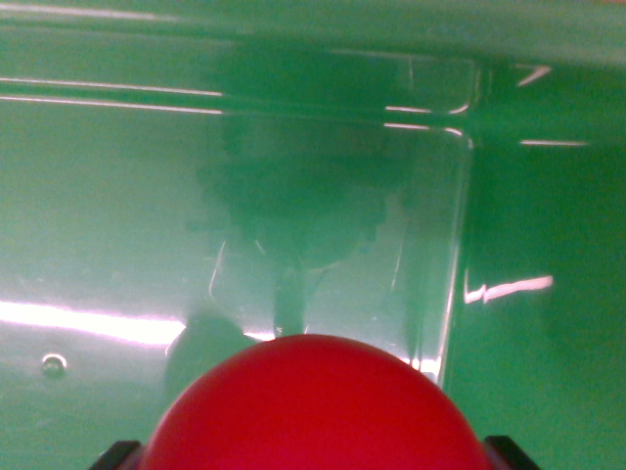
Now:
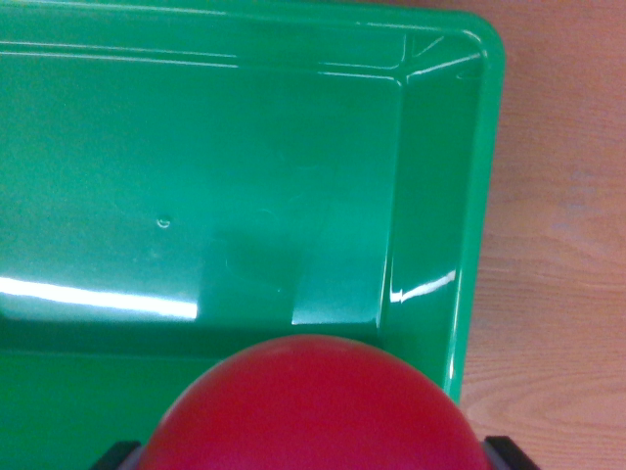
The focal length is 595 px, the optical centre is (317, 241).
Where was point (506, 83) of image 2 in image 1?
out of view
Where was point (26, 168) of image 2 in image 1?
out of view
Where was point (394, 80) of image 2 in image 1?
[458, 134]
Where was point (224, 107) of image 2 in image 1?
[152, 179]
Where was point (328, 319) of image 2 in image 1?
out of view
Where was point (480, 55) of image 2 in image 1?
out of view
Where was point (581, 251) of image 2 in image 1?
out of view
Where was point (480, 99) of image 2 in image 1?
out of view
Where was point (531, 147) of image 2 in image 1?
out of view
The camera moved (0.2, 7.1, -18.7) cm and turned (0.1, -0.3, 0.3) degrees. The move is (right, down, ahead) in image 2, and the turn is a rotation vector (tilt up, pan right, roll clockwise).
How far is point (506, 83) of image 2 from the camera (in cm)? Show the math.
In image 1: out of view, so can't triangulate
Estimated depth ≈ 43.1 cm
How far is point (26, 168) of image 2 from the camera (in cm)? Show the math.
In image 1: out of view, so can't triangulate
Estimated depth ≈ 43.4 cm
